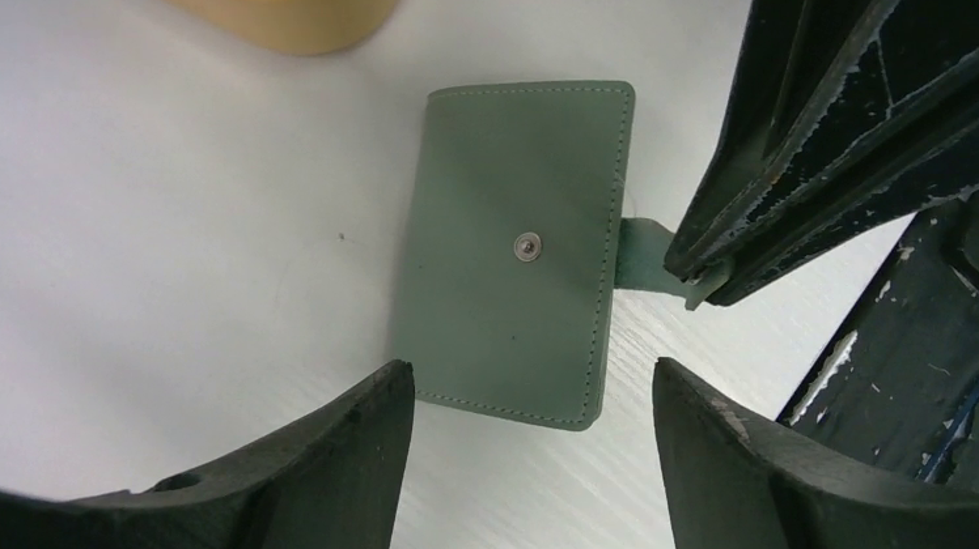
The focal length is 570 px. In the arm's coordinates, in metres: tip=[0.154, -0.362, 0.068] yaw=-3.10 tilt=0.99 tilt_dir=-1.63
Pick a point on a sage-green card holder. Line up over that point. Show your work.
Sage-green card holder: pixel (500, 315)
Spot straight below the gripper: (526, 370)
Offset right in the picture ≈ -0.006 m
Offset up in the picture ≈ 0.016 m
Picture right, in the arm's axes = (cos(yaw), sin(yaw)) = (cos(-3.10), sin(-3.10)) = (-0.999, -0.042)
Picture up, in the arm's axes = (-sin(yaw), cos(yaw)) = (0.042, -0.999)
Move = offset right × picture right + offset up × picture up = -0.006 × (-0.999, -0.042) + 0.016 × (0.042, -0.999) = (0.007, -0.016) m
Target = tip + move = (0.154, -0.362) + (0.007, -0.016) = (0.161, -0.378) m
Distance to move = √(0.007² + (-0.016)²) = 0.017 m
Already lined up (within 0.02 m)? 0.017 < 0.02, so yes
